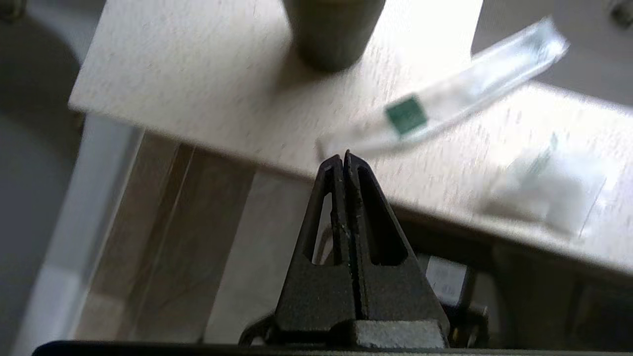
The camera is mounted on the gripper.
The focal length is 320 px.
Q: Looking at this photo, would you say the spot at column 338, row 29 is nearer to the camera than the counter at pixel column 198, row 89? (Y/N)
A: Y
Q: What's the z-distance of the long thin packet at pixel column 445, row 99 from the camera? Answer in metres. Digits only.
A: 0.255
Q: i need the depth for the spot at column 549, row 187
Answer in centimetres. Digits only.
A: 24.0
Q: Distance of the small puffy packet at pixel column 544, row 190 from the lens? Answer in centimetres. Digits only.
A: 24.0
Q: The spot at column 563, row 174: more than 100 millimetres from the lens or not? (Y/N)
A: Y
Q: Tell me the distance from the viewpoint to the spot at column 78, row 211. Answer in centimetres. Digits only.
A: 49.4
